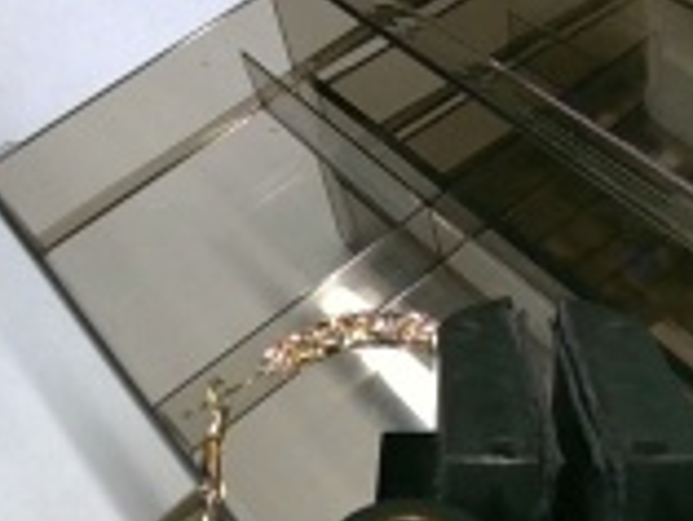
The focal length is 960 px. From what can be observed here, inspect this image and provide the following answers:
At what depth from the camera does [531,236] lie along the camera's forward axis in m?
0.19

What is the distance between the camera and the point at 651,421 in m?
0.08

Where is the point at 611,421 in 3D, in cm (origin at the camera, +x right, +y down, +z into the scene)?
(2.3, 1.4, 8.0)

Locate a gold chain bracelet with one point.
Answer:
(227,470)

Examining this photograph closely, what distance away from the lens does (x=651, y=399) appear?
0.08m

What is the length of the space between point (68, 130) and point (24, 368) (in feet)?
0.36

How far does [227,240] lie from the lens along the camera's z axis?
1.061ft

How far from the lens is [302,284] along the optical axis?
304 mm

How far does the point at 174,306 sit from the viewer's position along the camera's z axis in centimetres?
30.8

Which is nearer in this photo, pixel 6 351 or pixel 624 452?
pixel 624 452

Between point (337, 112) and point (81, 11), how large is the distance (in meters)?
0.24

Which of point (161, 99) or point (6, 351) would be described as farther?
point (6, 351)

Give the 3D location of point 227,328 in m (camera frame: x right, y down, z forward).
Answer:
(-0.035, 0.021, 0.298)

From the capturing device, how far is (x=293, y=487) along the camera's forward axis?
25.6 centimetres

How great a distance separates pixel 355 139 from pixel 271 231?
0.10m

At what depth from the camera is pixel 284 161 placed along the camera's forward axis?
1.128ft

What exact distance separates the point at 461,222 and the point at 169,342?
13.0cm

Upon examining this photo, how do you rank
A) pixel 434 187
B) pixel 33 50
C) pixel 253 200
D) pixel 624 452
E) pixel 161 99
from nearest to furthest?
pixel 624 452 → pixel 434 187 → pixel 161 99 → pixel 253 200 → pixel 33 50
